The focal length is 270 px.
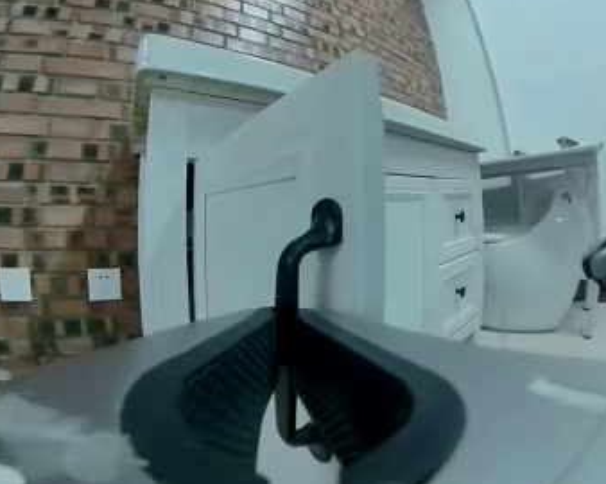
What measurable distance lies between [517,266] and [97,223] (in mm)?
1482

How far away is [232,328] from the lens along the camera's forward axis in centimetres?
9.6

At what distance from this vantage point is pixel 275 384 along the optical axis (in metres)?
0.12

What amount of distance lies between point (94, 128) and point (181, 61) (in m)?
0.52

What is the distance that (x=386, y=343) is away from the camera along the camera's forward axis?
0.285 ft

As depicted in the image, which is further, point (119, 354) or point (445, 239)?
point (445, 239)

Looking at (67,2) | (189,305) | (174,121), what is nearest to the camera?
(174,121)

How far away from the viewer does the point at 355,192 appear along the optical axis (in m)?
0.11

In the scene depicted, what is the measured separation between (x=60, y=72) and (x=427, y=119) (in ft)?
3.23

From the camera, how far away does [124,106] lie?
0.59 metres

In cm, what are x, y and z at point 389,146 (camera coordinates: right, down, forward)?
(18.9, -19.6, 54.2)

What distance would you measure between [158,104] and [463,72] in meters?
2.10

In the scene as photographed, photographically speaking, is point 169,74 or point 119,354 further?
point 169,74

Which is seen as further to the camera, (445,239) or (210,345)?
(445,239)

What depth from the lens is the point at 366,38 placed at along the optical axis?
1141 millimetres

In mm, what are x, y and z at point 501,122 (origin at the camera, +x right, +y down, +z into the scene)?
(1318, -690, 1463)

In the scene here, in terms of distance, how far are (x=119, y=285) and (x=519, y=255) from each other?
1.42m

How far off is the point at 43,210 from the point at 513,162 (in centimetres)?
166.2

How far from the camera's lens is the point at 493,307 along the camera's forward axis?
3.465 ft

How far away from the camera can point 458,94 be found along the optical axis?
5.332 feet

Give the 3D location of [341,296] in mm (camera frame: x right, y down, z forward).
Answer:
(17, 25, 125)

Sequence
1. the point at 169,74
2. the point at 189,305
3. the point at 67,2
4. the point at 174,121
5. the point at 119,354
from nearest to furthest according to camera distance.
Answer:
the point at 119,354 < the point at 169,74 < the point at 174,121 < the point at 189,305 < the point at 67,2

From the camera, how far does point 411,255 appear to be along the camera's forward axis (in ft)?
2.00
